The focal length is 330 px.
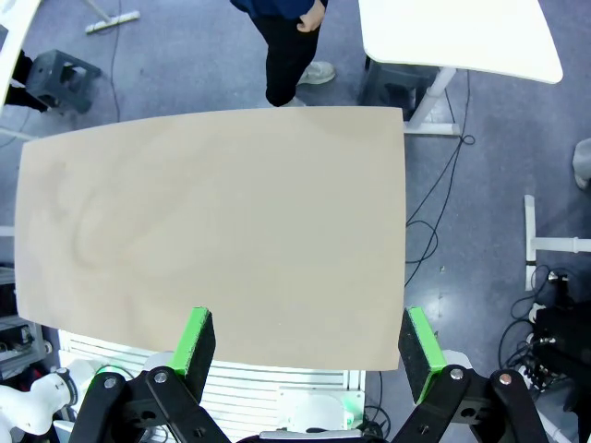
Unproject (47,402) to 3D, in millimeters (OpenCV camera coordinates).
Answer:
(-729, 508, 681)

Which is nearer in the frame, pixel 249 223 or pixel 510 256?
pixel 249 223

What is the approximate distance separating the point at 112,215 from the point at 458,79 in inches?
68.94

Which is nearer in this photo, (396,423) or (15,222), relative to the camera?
(15,222)

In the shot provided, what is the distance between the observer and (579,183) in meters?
1.437

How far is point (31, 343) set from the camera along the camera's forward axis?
1703 mm

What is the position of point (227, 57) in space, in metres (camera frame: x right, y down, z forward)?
(-0.393, -0.972, 1.700)

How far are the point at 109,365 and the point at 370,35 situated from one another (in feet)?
4.123

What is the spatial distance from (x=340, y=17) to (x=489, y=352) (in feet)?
6.636

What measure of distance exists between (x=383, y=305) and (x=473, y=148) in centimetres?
125.6

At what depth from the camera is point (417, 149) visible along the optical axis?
1.578 metres

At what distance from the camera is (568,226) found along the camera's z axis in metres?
1.465

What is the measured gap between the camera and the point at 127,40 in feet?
5.904

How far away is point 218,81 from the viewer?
169.9 cm

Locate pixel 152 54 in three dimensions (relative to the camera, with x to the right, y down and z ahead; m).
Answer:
(-0.902, -1.092, 1.764)

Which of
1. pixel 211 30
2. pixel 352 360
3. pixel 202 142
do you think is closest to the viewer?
pixel 352 360

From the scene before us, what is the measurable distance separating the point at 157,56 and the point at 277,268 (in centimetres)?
174.8

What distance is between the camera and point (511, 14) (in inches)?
26.86

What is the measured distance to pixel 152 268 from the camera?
0.770 m

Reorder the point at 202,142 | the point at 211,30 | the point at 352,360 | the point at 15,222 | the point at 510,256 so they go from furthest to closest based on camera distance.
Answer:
the point at 211,30, the point at 510,256, the point at 15,222, the point at 202,142, the point at 352,360

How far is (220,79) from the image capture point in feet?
5.570

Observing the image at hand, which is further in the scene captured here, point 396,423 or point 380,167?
point 396,423

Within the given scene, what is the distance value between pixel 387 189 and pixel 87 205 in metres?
0.784
